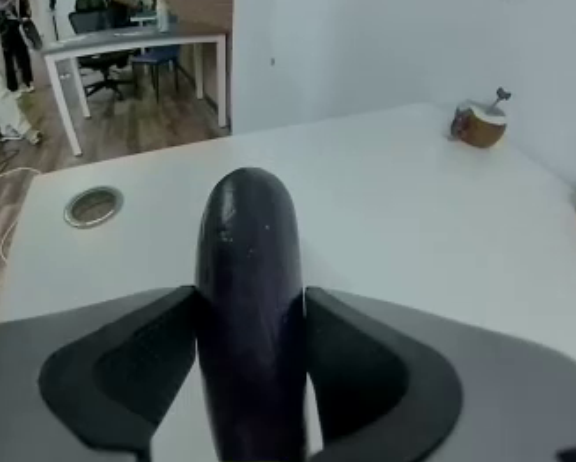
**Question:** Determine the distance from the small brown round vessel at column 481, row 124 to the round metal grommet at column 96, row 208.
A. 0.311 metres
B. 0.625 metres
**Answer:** B. 0.625 metres

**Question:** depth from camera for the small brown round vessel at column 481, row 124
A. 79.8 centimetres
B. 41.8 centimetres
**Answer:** B. 41.8 centimetres

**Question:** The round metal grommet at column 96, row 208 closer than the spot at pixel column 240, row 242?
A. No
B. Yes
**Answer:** A. No

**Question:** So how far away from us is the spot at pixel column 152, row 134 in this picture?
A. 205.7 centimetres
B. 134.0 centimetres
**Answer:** A. 205.7 centimetres

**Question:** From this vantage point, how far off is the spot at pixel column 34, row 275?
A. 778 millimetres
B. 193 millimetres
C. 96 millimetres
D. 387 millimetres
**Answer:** B. 193 millimetres

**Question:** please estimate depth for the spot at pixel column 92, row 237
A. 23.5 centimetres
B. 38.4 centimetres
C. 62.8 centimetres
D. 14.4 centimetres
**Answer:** A. 23.5 centimetres

